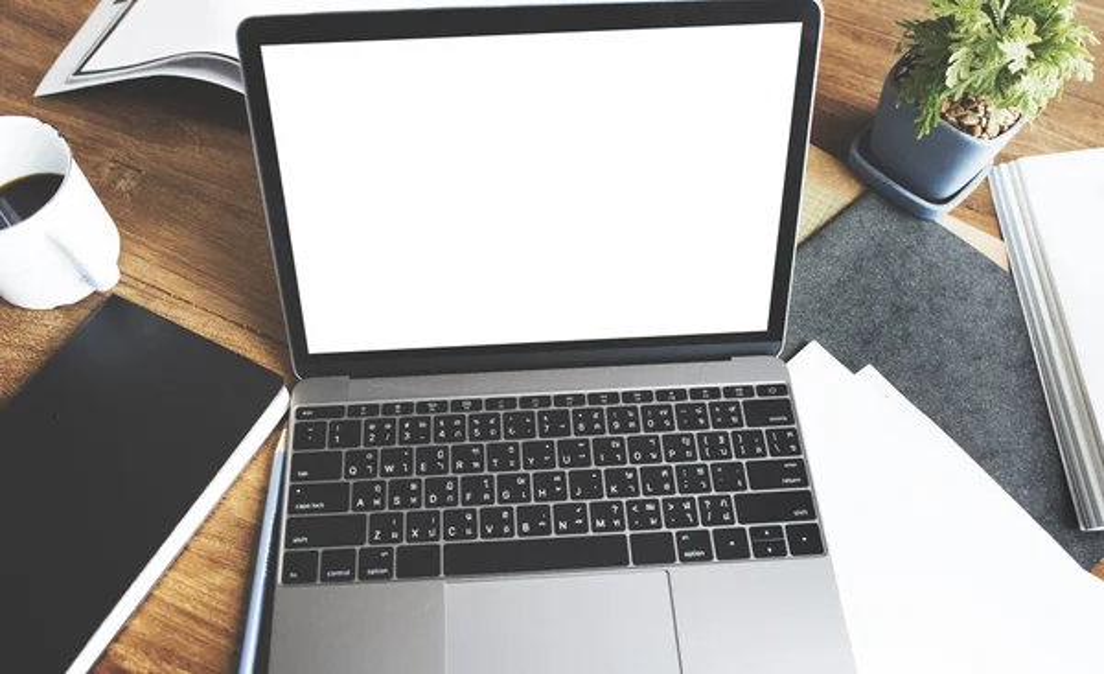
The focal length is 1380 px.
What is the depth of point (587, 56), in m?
0.704
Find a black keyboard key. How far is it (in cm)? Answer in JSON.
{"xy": [536, 555], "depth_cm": 70.7}
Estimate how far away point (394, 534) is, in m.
0.712
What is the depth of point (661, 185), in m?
0.735
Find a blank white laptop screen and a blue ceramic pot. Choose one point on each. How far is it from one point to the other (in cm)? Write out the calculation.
Blank white laptop screen: at (534, 183), depth: about 73.3 cm
Blue ceramic pot: at (930, 151), depth: about 80.5 cm
Offset across the image: about 23.1 cm
Depth offset = 80.5 - 73.3 = 7.2 cm
Total distance = sqrt(offset across the image^2 + depth offset^2) = sqrt(23.1^2 + 7.2^2) = 24.2 cm
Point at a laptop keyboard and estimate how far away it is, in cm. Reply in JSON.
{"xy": [547, 483], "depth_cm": 72.6}
